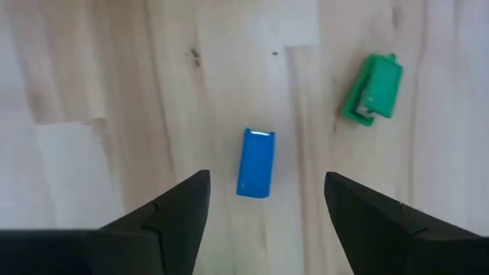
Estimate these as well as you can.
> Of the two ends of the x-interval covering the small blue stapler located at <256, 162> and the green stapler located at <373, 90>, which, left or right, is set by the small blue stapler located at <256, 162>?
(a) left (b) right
(a)
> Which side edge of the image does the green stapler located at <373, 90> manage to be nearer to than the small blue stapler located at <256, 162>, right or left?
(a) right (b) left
(a)
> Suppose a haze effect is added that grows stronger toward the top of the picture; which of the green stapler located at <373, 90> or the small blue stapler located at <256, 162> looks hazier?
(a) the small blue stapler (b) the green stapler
(b)
